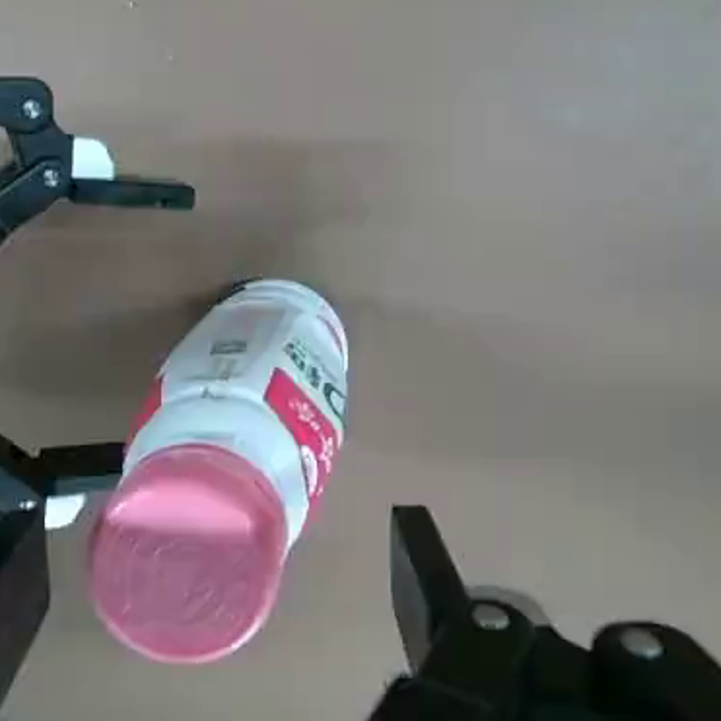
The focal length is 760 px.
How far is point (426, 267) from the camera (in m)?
0.334
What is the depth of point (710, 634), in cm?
33.8
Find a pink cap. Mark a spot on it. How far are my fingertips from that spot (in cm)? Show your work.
Where the fingertips would meet: at (224, 525), depth ≈ 15.6 cm
Pink cap: at (183, 554), depth ≈ 14.6 cm
Ahead = object depth − fingertip depth = 14.6 − 15.6 = -1.0 cm
Right of the fingertips ≈ -0.7 cm
Down from the fingertips ≈ 0.2 cm
Distance = √(ahead² + right² + down²) = √((-1.0)² + (-0.7)² + 0.2²) = 1.2 cm
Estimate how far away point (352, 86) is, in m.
0.328
